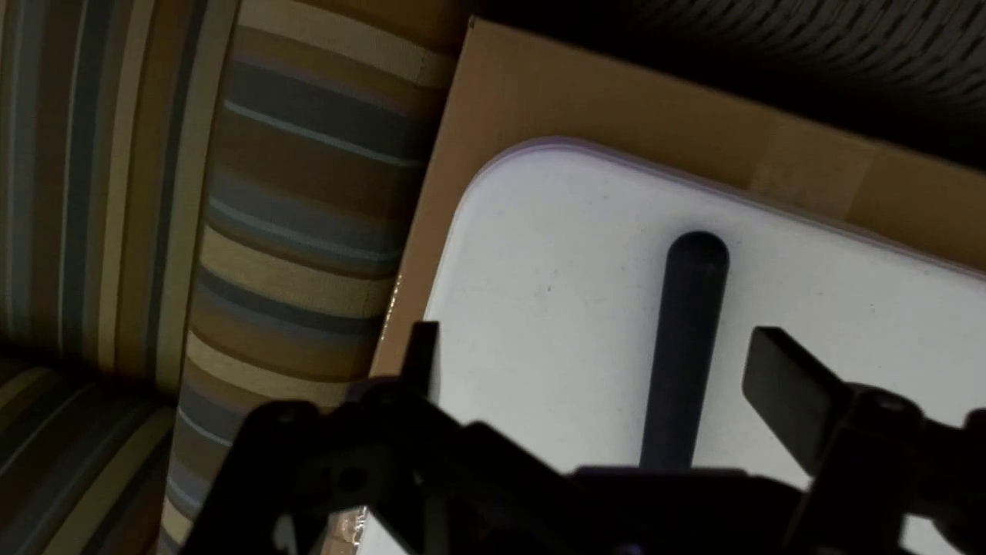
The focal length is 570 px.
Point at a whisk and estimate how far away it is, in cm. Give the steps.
Pixel: (685, 350)
Endpoints: (654, 347), (712, 356)
Size in pixels = sqrt((712 - 654)^2 + (356 - 347)^2) = 59 px
True size ≈ 2.4 cm
Distance from the camera = focal length * true size / size in pixels = 570 * 2.4 / 59 = 23.2 cm
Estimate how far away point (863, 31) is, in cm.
23.2
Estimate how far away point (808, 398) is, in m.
0.130
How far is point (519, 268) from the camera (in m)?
0.258
